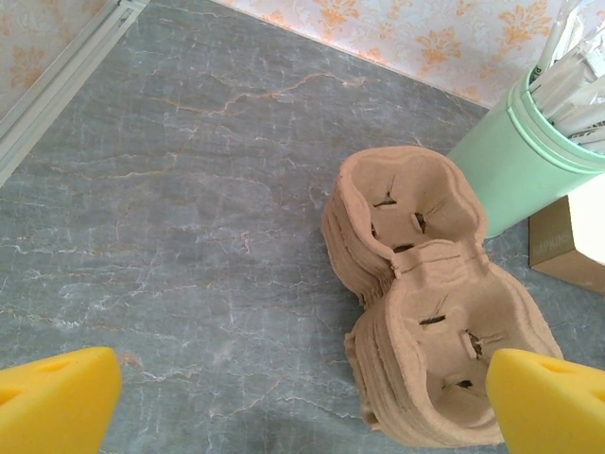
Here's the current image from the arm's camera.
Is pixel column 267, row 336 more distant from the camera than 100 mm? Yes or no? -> yes
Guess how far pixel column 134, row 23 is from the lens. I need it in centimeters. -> 44.2 cm
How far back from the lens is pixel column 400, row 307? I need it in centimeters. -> 23.5 cm
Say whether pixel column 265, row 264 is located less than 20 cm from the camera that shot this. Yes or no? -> no
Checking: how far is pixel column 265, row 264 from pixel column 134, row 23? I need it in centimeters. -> 33.7 cm
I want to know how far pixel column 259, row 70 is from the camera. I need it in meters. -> 0.448 m
